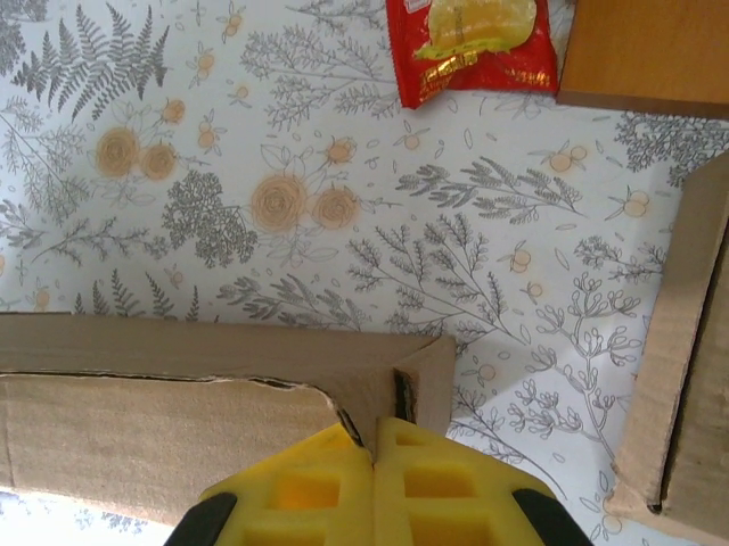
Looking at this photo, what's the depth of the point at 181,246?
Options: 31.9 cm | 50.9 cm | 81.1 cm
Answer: 31.9 cm
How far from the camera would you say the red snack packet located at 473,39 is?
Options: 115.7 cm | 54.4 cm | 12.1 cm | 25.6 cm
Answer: 25.6 cm
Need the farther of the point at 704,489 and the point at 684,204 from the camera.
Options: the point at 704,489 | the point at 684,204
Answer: the point at 684,204
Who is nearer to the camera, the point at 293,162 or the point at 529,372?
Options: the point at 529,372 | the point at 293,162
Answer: the point at 529,372
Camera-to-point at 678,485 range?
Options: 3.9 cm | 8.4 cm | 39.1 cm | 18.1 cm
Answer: 18.1 cm
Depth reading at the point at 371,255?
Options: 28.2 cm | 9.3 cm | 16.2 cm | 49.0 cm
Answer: 28.2 cm
